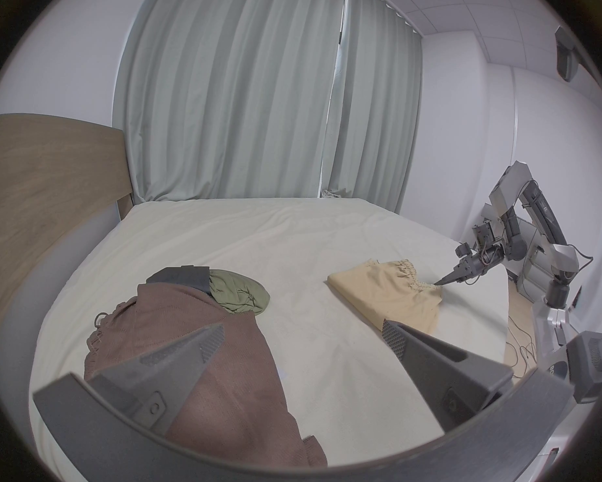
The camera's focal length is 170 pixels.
**Question:** Range to the spot at (156,290)? I need it in cm. Digits only.
**Answer:** 23.3

**Question:** between the spot at (269,136) and the spot at (168,207) which is further from camera
**Answer:** spot at (269,136)

**Question:** State how much farther from the camera the spot at (175,236) is than the spot at (257,361). I need it in cm. Digits only.
**Answer:** 32.3

**Question:** checking depth order, the spot at (168,300) or the spot at (299,393) nearer the camera?
**Answer:** spot at (299,393)

**Question:** Say how far the spot at (175,236) is from the spot at (257,361). I need it in cm. Digits only.
**Answer:** 54.4

**Question:** Let me check the distance from the spot at (168,300) to the spot at (168,207). I need it in cm. Digits only.
**Answer:** 81.2

**Question:** What's the spatial distance between the spot at (299,393) and the spot at (156,290)? I need it in cm. Digits only.
**Answer:** 28.7

